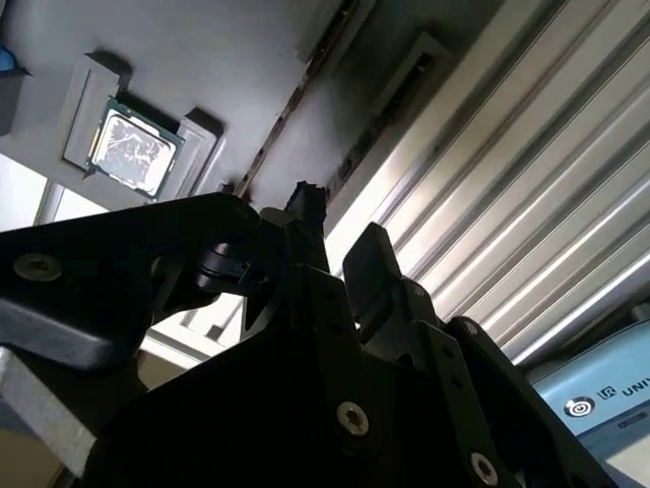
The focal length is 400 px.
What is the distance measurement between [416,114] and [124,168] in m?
0.143

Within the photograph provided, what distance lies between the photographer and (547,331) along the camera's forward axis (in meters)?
0.257

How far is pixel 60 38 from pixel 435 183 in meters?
0.187

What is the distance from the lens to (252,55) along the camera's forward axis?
0.177 metres

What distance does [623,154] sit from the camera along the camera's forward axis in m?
0.200

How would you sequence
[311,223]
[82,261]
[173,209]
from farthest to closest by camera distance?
[311,223] > [173,209] > [82,261]

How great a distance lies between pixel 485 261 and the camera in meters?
0.232

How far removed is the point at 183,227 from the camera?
0.304ft

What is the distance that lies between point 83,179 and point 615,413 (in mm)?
334

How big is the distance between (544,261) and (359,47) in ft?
0.520

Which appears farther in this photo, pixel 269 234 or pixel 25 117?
pixel 25 117

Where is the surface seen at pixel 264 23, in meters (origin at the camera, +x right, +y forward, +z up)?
(-0.025, 0.170, 0.094)

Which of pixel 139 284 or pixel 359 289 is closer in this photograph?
pixel 139 284

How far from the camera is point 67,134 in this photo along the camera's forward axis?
18.7 centimetres

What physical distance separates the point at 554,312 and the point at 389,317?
18.5 centimetres

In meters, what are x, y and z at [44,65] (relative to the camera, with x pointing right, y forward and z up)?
(-0.127, 0.180, 0.081)

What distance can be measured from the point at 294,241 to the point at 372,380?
42mm

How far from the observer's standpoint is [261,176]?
204 mm

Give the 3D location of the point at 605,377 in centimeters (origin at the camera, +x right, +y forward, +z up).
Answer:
(16.3, 23.1, -7.8)

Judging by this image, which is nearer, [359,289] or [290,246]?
[290,246]

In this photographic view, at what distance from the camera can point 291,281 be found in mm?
95

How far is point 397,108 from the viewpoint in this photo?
0.550 feet

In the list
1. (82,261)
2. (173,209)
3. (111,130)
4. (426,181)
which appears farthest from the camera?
(426,181)
